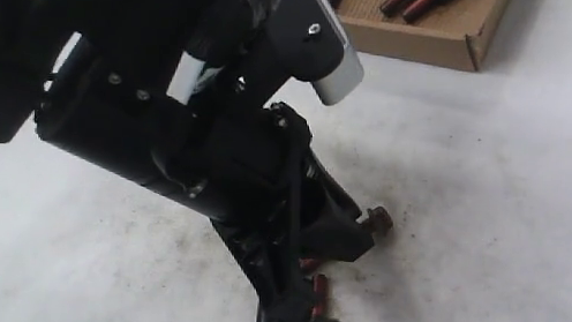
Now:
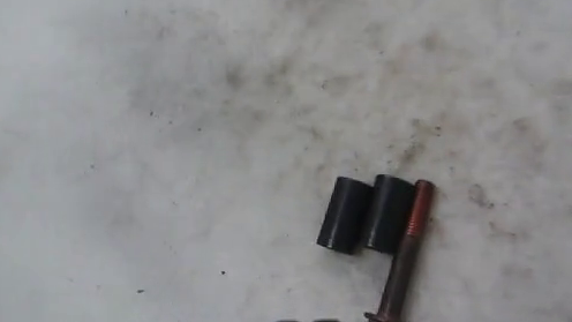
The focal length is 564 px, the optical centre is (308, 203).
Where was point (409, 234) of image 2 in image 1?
[314, 314]
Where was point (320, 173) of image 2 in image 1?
[250, 292]
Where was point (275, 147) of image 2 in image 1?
[217, 283]
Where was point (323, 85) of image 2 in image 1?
hidden
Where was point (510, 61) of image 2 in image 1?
[353, 183]
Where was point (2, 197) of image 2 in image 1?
out of view
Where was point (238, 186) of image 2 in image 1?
[197, 318]
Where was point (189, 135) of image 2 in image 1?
[157, 293]
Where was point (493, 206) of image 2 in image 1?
[366, 278]
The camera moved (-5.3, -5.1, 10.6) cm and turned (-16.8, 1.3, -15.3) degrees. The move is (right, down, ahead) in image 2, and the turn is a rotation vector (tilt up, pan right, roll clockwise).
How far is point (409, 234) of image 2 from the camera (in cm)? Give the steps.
Match in image 1: (314, 314)
Lens distortion: small
Corrected for the turn = (314, 314) rotated by (16.8, -1.3, 15.3) degrees = (294, 145)
Disparity in x = 294 - 409 = -115 px
Pixels from centre = 294 - 308 = -14 px
Depth = (focal length · move right - pixels from centre · move ahead) / disparity = (564 · (-5.3) - (-14) · 10.6) / (-115) = (-2989.2 - (-148.4)) / (-115) = -2840.8 / (-115) = 24.7 cm
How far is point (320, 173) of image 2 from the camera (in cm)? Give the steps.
Match in image 1: (250, 292)
Lens distortion: small
Corrected for the turn = (250, 292) rotated by (16.8, -1.3, 15.3) degrees = (238, 107)
Disparity in x = 238 - 320 = -82 px
Pixels from centre = 238 - 308 = -70 px
Depth = (focal length · move right - pixels from centre · move ahead) / disparity = (564 · (-5.3) - (-70) · 10.6) / (-82) = (-2989.2 - (-742)) / (-82) = -2247.2 / (-82) = 27.4 cm
